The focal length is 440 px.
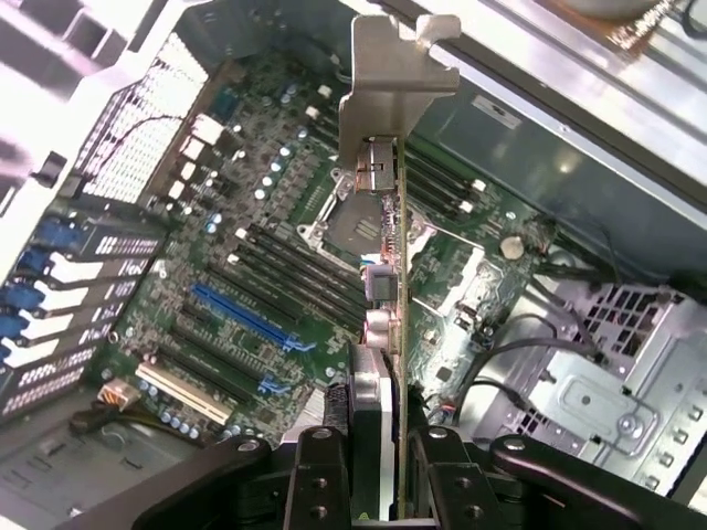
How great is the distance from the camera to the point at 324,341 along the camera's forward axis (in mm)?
369

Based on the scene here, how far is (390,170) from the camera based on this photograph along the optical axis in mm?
127

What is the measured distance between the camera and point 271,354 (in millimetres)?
368

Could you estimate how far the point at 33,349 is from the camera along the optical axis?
0.882 ft

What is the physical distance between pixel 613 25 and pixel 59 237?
462 millimetres

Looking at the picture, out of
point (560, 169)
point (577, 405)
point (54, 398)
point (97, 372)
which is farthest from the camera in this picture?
point (97, 372)

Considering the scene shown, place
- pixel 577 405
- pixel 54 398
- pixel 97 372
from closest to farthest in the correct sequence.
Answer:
pixel 577 405, pixel 54 398, pixel 97 372

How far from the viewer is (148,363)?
0.361 meters

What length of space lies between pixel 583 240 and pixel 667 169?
0.158 meters

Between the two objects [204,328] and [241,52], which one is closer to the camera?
[241,52]

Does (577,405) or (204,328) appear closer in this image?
(577,405)

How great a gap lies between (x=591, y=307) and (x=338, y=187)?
0.800 ft

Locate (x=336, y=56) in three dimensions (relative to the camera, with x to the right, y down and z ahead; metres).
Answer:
(-0.012, -0.154, 0.313)

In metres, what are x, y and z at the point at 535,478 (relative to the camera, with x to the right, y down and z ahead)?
(0.039, 0.045, 0.092)

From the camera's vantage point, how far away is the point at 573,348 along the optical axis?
300 millimetres

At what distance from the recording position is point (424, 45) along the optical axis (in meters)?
0.101

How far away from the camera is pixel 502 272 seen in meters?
0.368

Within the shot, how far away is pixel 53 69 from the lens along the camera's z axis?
37.2 cm

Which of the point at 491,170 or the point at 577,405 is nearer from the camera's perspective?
the point at 577,405

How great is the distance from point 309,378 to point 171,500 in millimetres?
294

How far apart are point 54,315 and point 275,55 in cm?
25.7

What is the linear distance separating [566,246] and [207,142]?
314 mm

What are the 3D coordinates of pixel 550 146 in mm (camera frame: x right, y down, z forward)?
(111, -69, 241)
